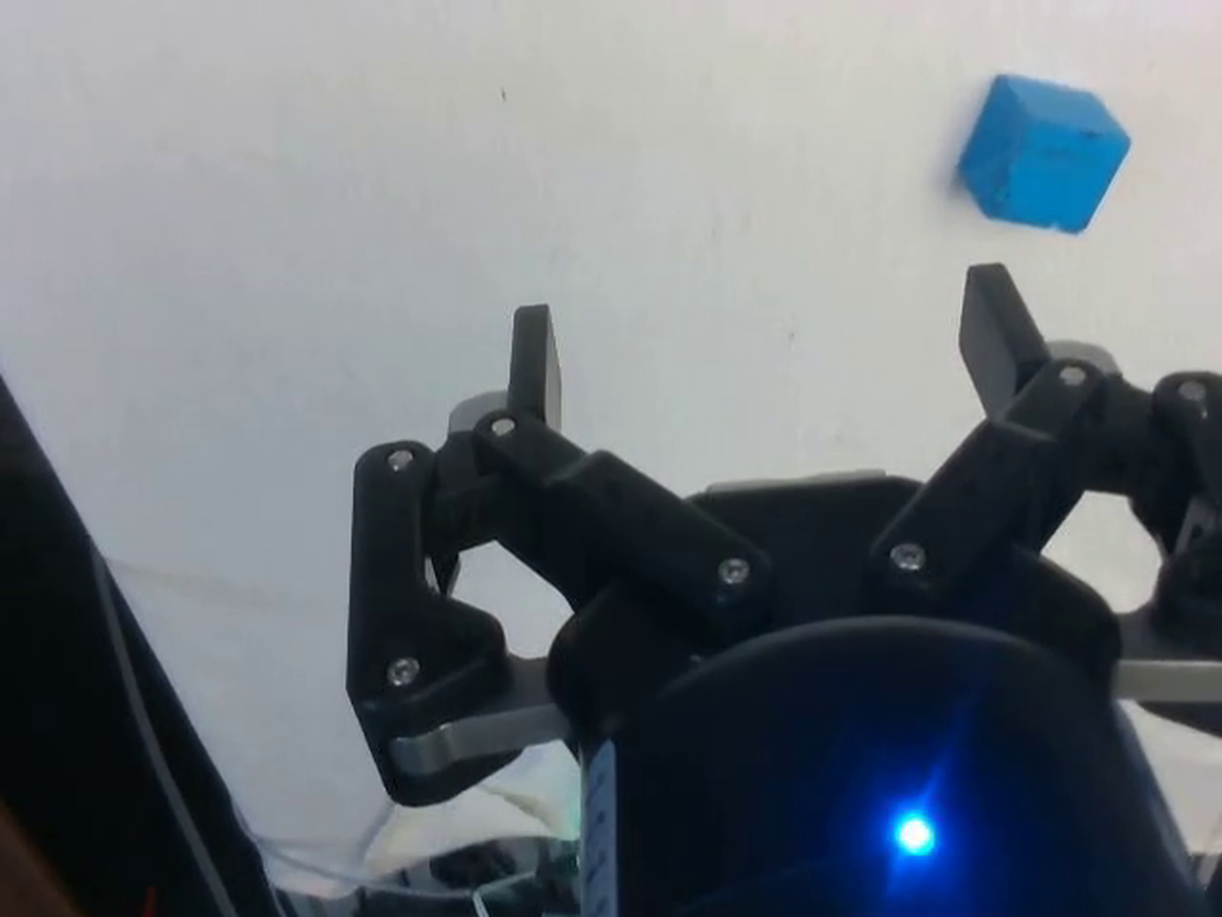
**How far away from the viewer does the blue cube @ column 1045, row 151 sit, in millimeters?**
517mm

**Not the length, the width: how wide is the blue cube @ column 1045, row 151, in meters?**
0.066m

